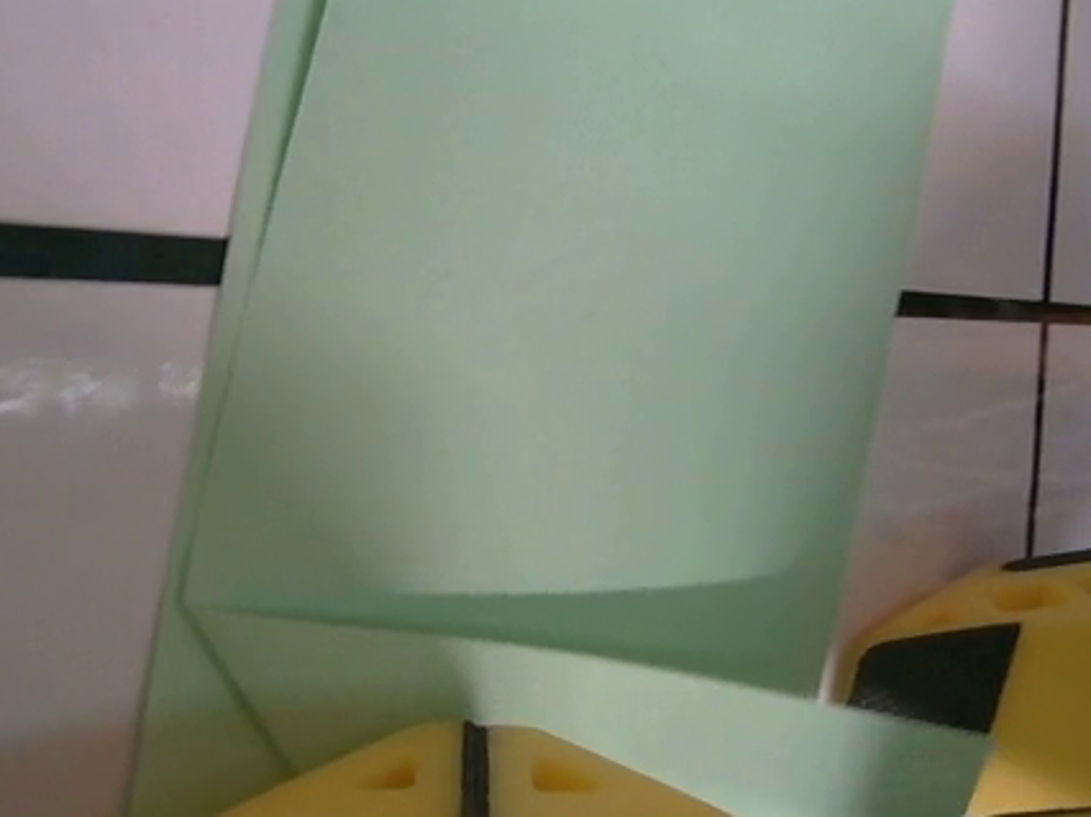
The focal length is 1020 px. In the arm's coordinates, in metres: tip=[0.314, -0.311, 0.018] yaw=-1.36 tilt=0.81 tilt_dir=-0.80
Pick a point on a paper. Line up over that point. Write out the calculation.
Paper: at (595, 249)
Where the gripper would land: (433, 756)
Gap right in the image ≈ 0.021 m
Gap up in the image ≈ 0.050 m
Image right, in the arm's axes = (cos(yaw), sin(yaw)) = (cos(-1.36), sin(-1.36)) = (0.209, -0.978)
Image up, in the arm's axes = (-sin(yaw), cos(yaw)) = (0.978, 0.209)
Move = gap right × image right + gap up × image up = 0.021 × (0.209, -0.978) + 0.050 × (0.978, 0.209) = (0.053, -0.010) m
New position = tip + move = (0.314, -0.311) + (0.053, -0.010) = (0.367, -0.321) m
Length of the move = √(0.053² + (-0.010)²) = 0.054 m
Lined up before the move (within 0.02 m)? 0.054 ≥ 0.02, so no
